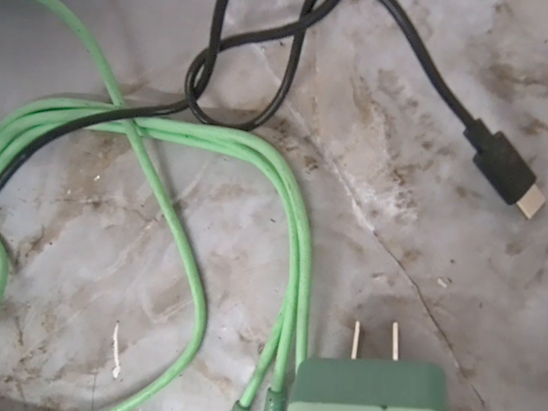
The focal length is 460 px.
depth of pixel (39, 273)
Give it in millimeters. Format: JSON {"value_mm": 193}
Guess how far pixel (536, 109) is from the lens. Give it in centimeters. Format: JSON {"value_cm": 12.4}
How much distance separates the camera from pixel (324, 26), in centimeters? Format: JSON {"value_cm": 15.4}
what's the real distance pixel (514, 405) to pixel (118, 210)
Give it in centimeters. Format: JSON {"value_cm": 14.8}
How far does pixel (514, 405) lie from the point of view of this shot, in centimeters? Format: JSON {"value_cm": 11.6}
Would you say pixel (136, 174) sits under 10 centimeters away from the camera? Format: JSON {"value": false}
